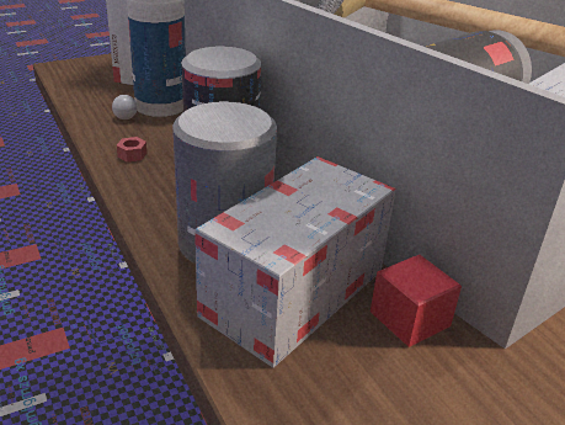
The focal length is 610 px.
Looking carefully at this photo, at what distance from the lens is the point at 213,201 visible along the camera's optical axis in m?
0.427

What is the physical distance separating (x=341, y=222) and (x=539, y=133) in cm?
12.5

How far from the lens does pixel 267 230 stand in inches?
15.12

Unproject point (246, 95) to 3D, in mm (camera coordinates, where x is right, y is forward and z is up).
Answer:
(-29, 497, 95)

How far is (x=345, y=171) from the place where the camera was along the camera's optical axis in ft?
1.479

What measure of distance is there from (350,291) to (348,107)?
135 millimetres

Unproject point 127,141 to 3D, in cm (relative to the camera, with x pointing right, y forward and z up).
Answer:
(-15.5, 60.7, 7.2)

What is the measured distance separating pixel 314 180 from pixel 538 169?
0.480 ft

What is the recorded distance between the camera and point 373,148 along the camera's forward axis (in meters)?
0.454

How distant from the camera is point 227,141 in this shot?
1.337 feet

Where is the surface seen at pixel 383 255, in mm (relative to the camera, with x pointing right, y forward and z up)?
(75, 468, -32)

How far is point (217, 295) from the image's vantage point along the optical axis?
397 millimetres

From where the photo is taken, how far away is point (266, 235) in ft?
1.245

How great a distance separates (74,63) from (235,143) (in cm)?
49.9

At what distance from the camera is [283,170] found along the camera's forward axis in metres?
0.553

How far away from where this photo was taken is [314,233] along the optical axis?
1.262 feet
